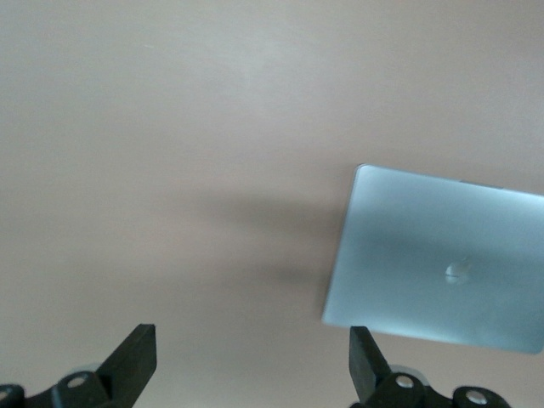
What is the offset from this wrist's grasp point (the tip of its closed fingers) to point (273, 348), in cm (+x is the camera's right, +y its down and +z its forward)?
(0.8, 12.8, 28.1)

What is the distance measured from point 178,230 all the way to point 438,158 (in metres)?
0.324

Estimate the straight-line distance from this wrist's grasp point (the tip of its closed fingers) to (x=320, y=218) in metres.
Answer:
0.254

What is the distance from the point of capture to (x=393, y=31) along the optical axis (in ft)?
1.163

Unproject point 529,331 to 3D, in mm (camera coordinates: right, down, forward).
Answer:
(340, 164, 436)

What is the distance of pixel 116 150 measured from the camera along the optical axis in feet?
1.257

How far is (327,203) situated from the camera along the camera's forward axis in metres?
0.400

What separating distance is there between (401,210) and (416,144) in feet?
0.258

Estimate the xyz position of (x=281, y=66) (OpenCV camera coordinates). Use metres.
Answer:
(0.008, -0.156, 0.362)

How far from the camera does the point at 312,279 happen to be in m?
0.423

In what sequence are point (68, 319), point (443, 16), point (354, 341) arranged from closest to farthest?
point (354, 341) → point (443, 16) → point (68, 319)

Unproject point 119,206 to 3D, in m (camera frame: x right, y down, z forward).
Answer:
(-0.189, -0.001, 0.399)

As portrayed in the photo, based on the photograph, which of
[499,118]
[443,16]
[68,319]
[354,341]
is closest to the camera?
[354,341]

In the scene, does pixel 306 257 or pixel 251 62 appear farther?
pixel 306 257

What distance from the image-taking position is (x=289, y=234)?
408 millimetres

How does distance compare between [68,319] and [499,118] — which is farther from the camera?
[68,319]

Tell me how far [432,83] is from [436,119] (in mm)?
40

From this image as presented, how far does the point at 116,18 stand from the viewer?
1.148 feet

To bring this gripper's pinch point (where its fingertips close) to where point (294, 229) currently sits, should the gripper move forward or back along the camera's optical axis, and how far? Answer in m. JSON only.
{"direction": "forward", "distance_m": 0.243}

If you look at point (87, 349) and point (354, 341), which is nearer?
point (354, 341)

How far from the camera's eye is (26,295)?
1.398 ft

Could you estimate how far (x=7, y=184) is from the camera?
0.392 m

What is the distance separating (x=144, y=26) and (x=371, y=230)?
1.134ft

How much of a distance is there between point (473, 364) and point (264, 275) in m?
0.315

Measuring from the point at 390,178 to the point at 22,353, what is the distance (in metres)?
0.538

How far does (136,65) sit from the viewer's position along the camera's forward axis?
0.361 metres

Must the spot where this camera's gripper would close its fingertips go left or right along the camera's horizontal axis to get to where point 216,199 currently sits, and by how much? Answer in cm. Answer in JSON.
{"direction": "left", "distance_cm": 6.0}
